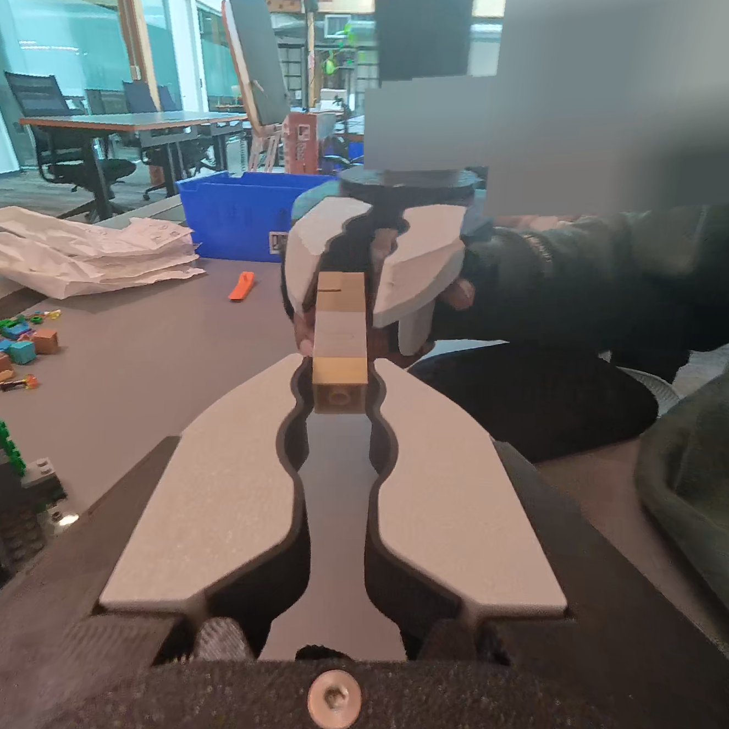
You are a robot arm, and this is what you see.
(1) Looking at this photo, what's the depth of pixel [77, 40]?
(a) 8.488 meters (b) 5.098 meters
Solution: b
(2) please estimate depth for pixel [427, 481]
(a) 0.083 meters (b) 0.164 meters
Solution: a
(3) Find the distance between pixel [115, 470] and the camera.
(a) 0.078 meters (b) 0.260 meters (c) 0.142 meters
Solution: b
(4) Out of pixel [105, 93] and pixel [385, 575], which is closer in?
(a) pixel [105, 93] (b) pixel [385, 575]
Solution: b
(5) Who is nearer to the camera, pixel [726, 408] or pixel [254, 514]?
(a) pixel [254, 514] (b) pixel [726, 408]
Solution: a
